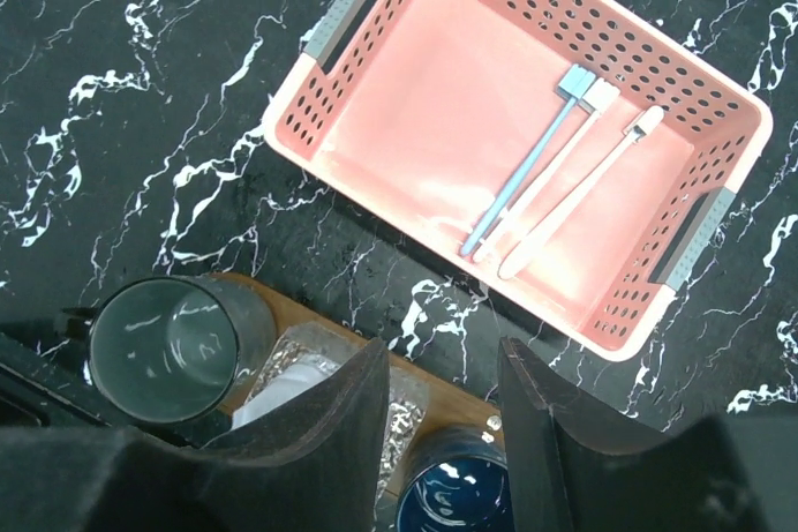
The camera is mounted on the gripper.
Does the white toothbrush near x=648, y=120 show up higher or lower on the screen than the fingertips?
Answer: higher
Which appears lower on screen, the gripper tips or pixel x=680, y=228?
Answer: the gripper tips
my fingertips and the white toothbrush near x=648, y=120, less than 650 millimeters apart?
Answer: yes
